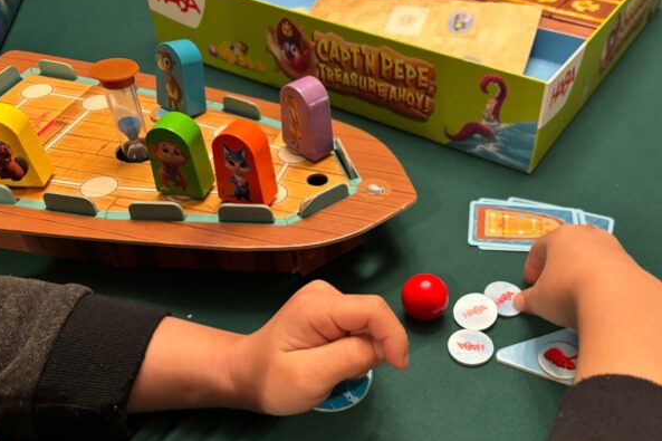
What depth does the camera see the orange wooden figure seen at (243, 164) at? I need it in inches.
The depth is 20.7 in.
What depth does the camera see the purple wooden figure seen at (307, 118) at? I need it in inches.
The depth is 21.9 in.
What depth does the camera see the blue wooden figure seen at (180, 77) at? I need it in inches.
The depth is 23.0 in.
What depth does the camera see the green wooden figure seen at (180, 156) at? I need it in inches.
The depth is 20.8 in.
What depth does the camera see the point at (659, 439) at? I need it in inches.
The depth is 15.2 in.
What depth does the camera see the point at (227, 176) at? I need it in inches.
The depth is 21.1 in.
